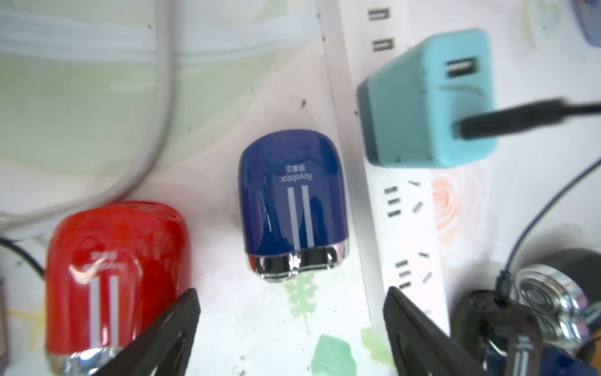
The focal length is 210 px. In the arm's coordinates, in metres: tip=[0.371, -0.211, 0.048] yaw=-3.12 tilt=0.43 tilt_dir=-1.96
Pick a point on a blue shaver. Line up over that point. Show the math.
Blue shaver: pixel (291, 183)
Spot straight below the gripper: (282, 260)
Offset right in the picture ~ 0.000 m
Offset up in the picture ~ 0.049 m
Picture right, in the arm's axes = (cos(yaw), sin(yaw)) = (cos(-3.12), sin(-3.12)) = (-1.000, -0.022)
Picture up, in the arm's axes = (-sin(yaw), cos(yaw)) = (0.022, -1.000)
Move = offset right * picture right + offset up * picture up = 0.000 * (-1.000, -0.022) + 0.049 * (0.022, -1.000) = (0.001, -0.049) m
Goal = tip + move = (0.371, -0.211) + (0.001, -0.049) = (0.372, -0.260) m
Distance to move = sqrt(0.001**2 + (-0.049)**2) = 0.049 m
Lined up before the move (within 0.02 m)? 0.049 >= 0.02, so no
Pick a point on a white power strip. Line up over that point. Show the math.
White power strip: pixel (364, 26)
Spot straight below the gripper: (282, 260)
Offset right in the picture ~ 0.041 m
Offset up in the picture ~ 0.124 m
Picture right, in the arm's axes = (cos(yaw), sin(yaw)) = (cos(-3.12), sin(-3.12)) = (-1.000, -0.022)
Picture up, in the arm's axes = (-sin(yaw), cos(yaw)) = (0.022, -1.000)
Move = offset right * picture right + offset up * picture up = 0.041 * (-1.000, -0.022) + 0.124 * (0.022, -1.000) = (-0.038, -0.125) m
Goal = tip + move = (0.371, -0.211) + (-0.038, -0.125) = (0.333, -0.336) m
Distance to move = sqrt((-0.038)**2 + (-0.125)**2) = 0.131 m
Lined up before the move (within 0.02 m)? 0.131 >= 0.02, so no
